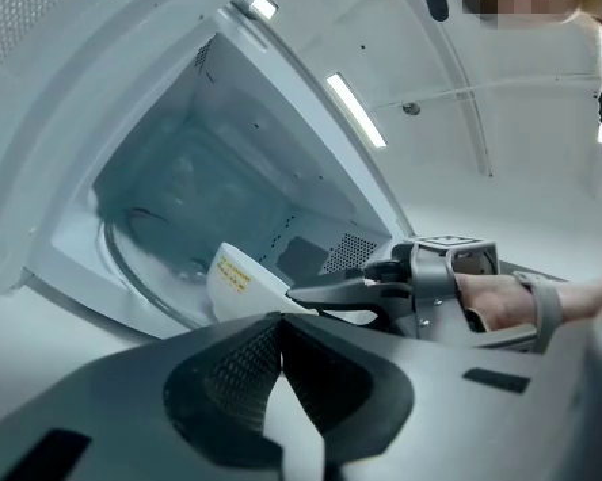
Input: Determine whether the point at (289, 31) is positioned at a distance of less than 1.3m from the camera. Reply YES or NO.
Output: NO
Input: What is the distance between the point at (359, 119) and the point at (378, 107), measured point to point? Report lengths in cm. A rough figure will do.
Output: about 72cm
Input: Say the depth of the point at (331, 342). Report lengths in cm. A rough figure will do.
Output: about 8cm
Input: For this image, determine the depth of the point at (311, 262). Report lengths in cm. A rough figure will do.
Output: about 33cm
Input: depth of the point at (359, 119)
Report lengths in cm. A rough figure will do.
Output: about 232cm
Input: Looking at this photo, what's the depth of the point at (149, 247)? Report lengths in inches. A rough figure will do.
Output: about 7in
